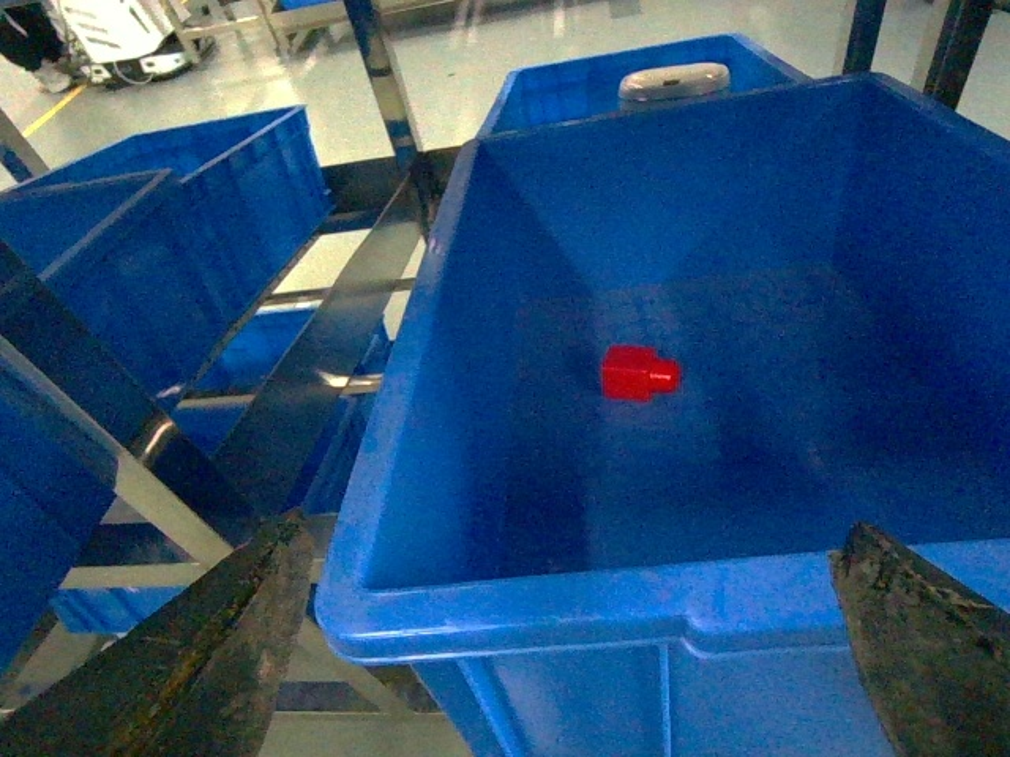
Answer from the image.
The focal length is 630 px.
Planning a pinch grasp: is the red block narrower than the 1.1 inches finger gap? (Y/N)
N
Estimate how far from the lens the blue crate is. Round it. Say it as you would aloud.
Seven inches
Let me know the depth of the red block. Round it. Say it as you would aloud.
Twenty inches
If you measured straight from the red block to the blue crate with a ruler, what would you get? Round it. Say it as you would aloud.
Thirteen inches
